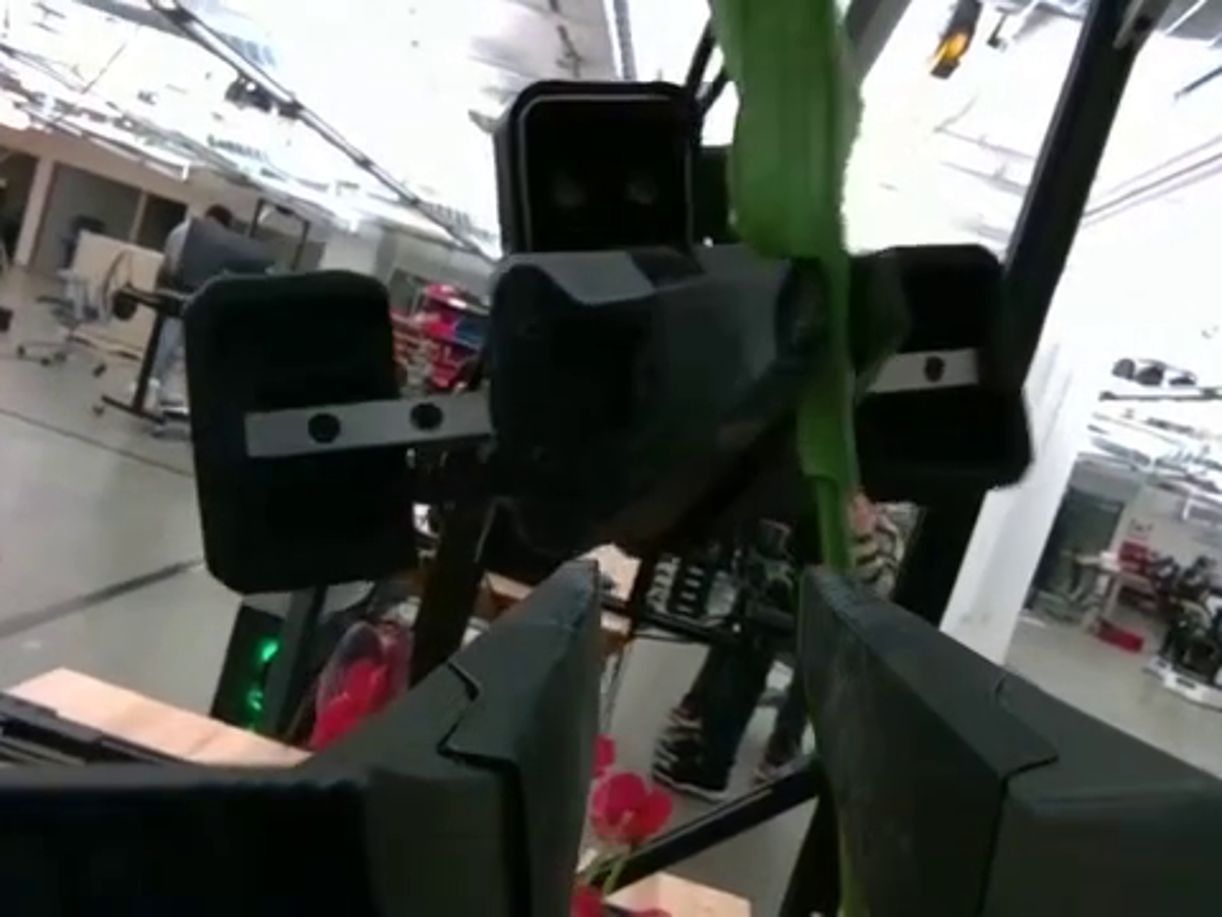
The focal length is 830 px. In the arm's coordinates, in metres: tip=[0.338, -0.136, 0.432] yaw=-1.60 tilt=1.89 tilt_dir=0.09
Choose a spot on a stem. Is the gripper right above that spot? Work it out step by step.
Stem: at (798, 230)
Where the gripper would land: (712, 609)
Offset right in the picture ≈ -0.006 m, ignoring height (the point only appears right of the landing spot because of the viewpoint)
Offset up in the picture ≈ 0.005 m
Picture right, in the arm's axes = (cos(yaw), sin(yaw)) = (cos(-1.60), sin(-1.60)) = (-0.029, -1.000)
Picture up, in the arm's axes = (-sin(yaw), cos(yaw)) = (1.000, -0.029)
Move = offset right × picture right + offset up × picture up = -0.006 × (-0.029, -1.000) + 0.005 × (1.000, -0.029) = (0.005, 0.006) m
New position = tip + move = (0.338, -0.136) + (0.005, 0.006) = (0.343, -0.130) m
Distance to move = √(0.005² + 0.006²) = 0.008 m
Lined up (within 0.02 m)? 0.008 < 0.02, so yes
